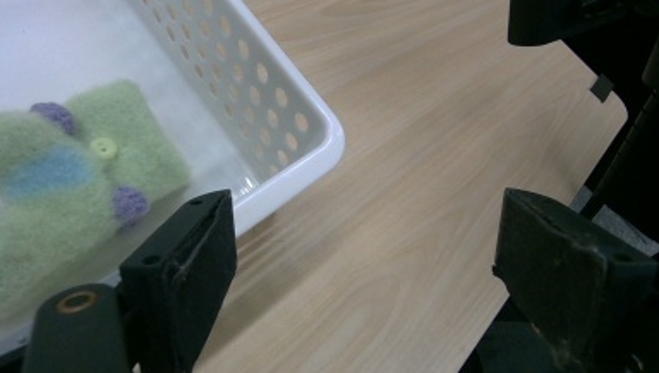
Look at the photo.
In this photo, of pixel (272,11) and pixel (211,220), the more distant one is pixel (272,11).
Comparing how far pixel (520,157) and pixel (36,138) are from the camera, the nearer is pixel (36,138).
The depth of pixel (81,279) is 163 millimetres.
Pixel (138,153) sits 168 millimetres from the camera.
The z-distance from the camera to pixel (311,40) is 290 millimetres.
